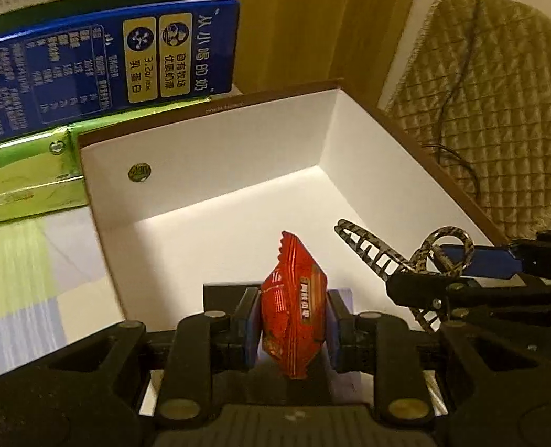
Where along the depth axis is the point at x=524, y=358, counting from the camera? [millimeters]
71 millimeters.
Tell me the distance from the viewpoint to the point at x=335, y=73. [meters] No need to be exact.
0.74 meters.
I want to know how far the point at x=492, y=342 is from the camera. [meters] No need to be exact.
0.08 meters.
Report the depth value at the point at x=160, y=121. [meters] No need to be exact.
0.28 meters.
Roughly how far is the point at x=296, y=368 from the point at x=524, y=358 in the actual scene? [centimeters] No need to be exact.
8 centimeters.
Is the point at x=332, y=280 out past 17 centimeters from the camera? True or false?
True.
